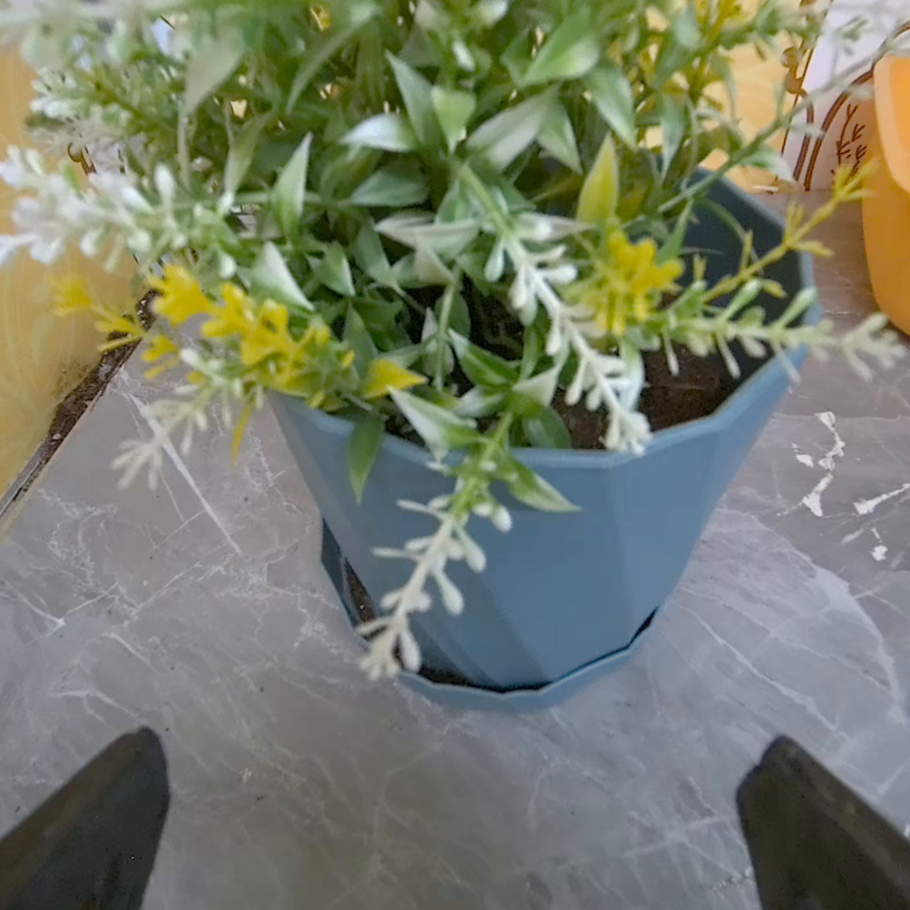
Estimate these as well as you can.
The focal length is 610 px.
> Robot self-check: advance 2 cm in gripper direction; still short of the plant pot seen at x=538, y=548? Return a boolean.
True
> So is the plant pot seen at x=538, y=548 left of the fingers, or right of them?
Right
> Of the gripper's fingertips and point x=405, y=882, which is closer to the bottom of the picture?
Point x=405, y=882
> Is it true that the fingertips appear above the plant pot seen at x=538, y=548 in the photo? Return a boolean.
False
